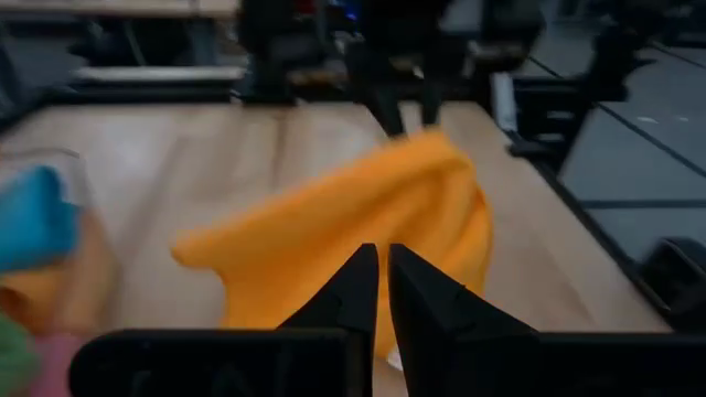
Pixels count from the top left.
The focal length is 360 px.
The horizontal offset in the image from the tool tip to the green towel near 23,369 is 6.7 inches to the left.
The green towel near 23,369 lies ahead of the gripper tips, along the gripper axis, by 1.4 inches.
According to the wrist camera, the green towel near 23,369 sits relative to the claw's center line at 3.1 inches down.
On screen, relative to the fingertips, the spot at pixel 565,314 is lower.
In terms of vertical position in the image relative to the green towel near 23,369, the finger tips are further up.
